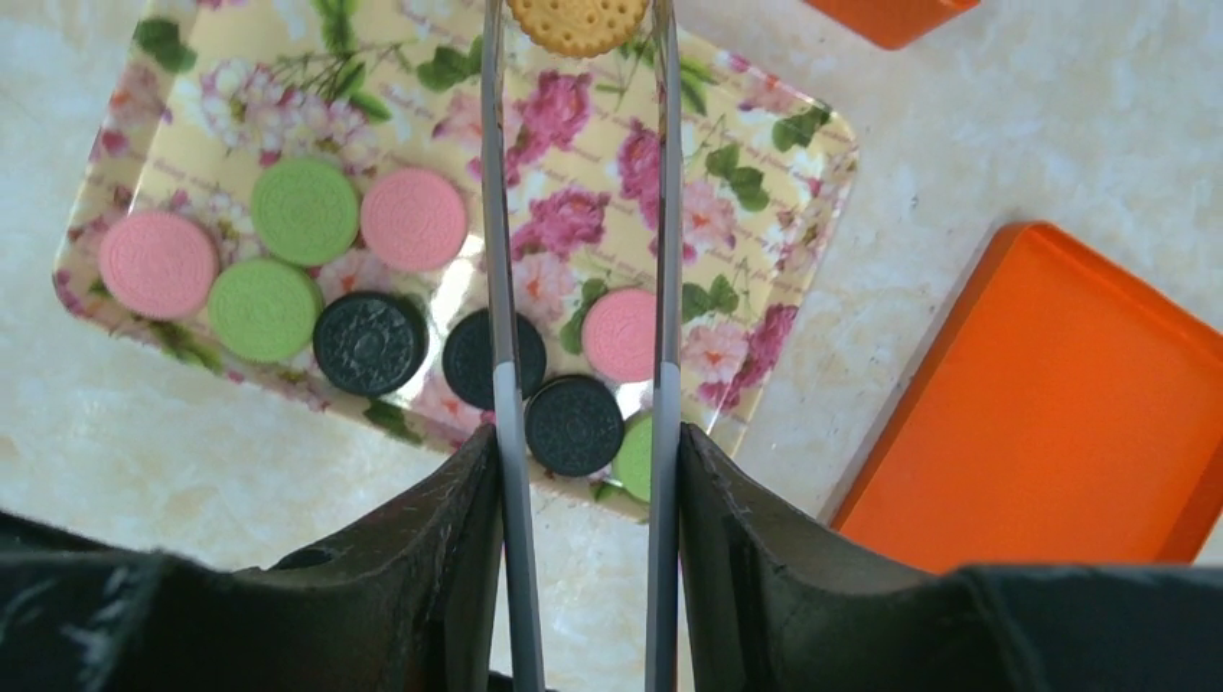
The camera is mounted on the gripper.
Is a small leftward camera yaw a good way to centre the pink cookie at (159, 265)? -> Yes.
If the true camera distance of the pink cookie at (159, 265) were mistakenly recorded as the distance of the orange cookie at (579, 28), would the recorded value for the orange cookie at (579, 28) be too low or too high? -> Too high.
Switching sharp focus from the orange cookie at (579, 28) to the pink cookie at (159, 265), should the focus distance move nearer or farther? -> Farther.
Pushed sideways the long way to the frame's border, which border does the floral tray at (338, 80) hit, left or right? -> Right.
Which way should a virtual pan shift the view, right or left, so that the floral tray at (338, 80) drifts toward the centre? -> Left.
